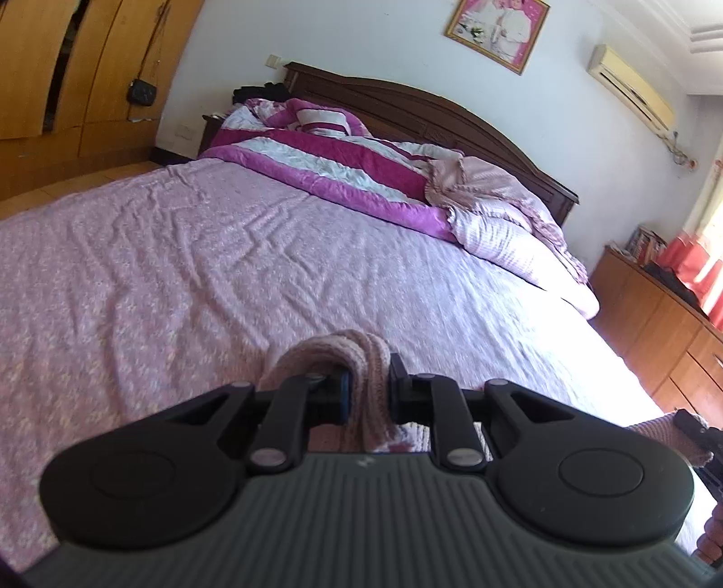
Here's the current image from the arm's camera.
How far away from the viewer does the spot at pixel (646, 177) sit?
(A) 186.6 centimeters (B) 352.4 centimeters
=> A
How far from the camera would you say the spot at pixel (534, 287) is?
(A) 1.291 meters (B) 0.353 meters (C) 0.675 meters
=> A
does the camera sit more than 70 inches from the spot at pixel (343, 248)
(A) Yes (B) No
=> B
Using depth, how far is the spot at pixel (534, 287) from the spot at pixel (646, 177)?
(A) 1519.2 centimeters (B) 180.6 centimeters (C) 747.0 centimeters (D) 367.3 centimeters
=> B
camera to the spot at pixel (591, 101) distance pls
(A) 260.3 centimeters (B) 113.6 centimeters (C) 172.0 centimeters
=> C
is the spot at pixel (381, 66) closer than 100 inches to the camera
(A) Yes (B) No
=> A
